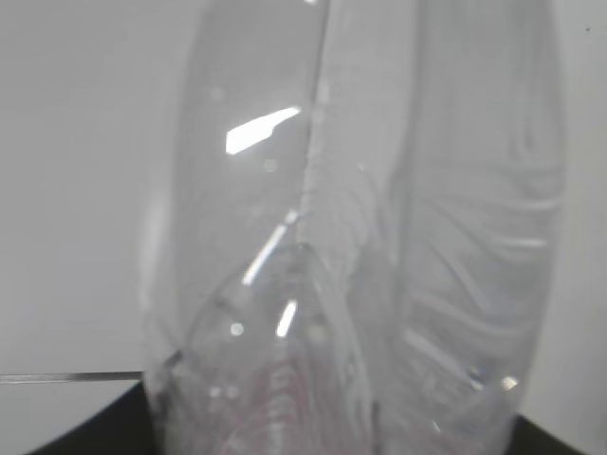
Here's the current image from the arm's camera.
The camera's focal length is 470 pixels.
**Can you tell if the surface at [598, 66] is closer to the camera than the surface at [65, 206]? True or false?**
True.

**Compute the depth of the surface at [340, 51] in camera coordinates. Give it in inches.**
Approximately 11.2in.

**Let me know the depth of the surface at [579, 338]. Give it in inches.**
Approximately 10.4in.

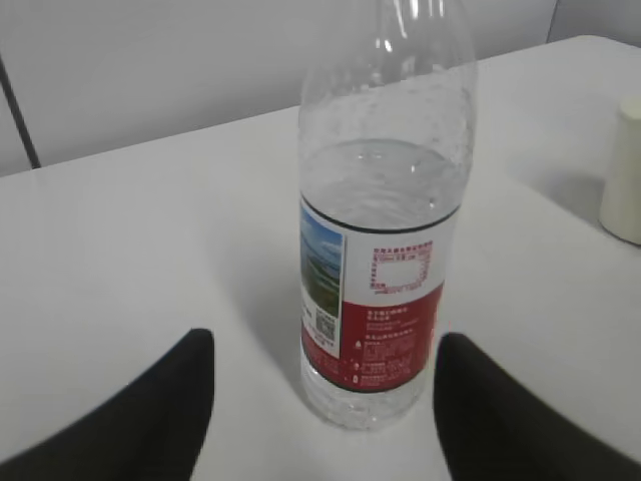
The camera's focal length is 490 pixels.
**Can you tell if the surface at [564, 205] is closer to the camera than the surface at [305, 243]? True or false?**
False.

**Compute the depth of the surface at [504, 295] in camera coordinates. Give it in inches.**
Approximately 12.1in.

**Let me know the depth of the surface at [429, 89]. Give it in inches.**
Approximately 23.1in.

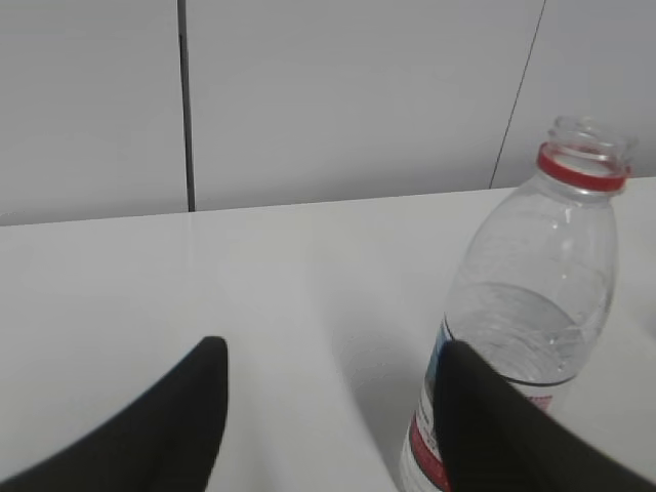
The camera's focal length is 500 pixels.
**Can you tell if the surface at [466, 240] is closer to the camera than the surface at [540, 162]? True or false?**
False.

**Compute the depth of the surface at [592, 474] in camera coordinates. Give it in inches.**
Approximately 2.7in.

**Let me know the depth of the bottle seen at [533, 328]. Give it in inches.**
Approximately 7.7in.

